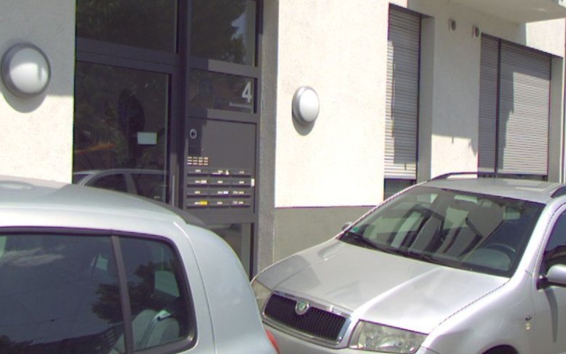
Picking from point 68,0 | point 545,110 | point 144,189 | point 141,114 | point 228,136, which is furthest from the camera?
point 545,110

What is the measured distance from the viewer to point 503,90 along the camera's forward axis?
11.7 meters

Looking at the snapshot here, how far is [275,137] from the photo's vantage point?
756cm

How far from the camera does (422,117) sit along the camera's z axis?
9.92 metres

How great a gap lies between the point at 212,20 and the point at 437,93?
3.09m

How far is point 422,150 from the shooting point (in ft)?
32.5

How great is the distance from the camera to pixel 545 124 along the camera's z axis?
1279cm

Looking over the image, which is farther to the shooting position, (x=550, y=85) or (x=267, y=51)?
(x=550, y=85)

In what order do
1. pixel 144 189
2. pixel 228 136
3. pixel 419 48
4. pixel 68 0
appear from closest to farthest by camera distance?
pixel 144 189 < pixel 68 0 < pixel 228 136 < pixel 419 48

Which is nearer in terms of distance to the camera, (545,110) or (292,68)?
(292,68)

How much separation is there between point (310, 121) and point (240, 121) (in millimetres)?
916

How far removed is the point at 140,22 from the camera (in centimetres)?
1011

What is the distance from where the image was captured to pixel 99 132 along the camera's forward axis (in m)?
10.7

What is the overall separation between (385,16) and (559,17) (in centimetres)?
502

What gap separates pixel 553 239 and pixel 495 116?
615 cm

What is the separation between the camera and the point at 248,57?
7.82 meters

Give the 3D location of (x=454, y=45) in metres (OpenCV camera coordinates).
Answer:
(2.27, -1.70, 10.13)

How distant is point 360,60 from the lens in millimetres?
8575

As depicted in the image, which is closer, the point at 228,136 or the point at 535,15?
the point at 228,136

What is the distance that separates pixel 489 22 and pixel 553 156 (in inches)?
129

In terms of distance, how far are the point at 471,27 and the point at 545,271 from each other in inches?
256

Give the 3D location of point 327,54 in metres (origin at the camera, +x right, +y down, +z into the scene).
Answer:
(0.46, -1.29, 8.09)

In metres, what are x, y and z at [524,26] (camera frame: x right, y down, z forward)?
(3.66, -2.23, 11.70)
